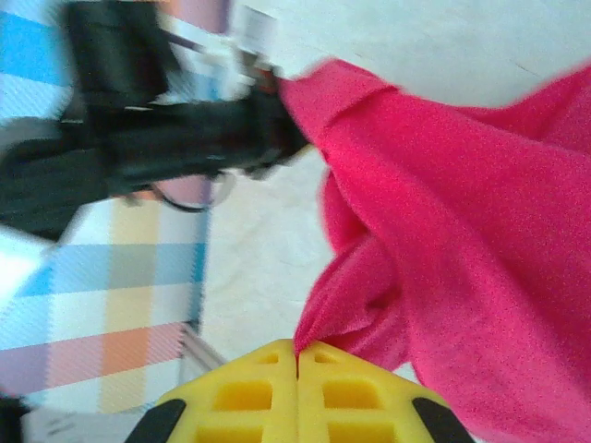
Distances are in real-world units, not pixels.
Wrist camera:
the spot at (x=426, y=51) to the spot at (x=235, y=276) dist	17.6 inches.
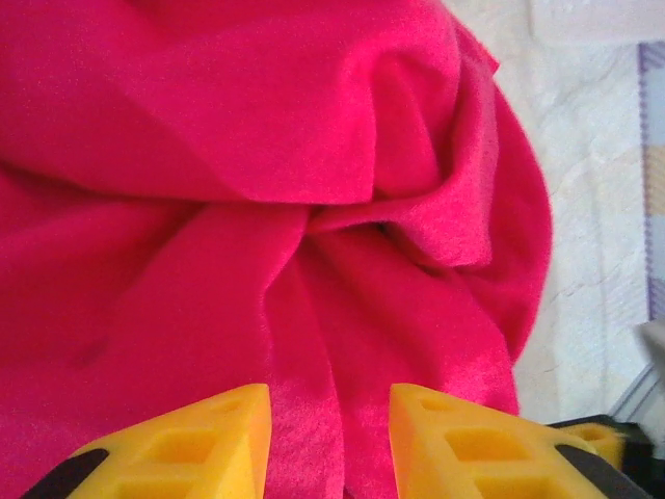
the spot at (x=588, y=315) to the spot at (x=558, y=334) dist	2.4 inches.
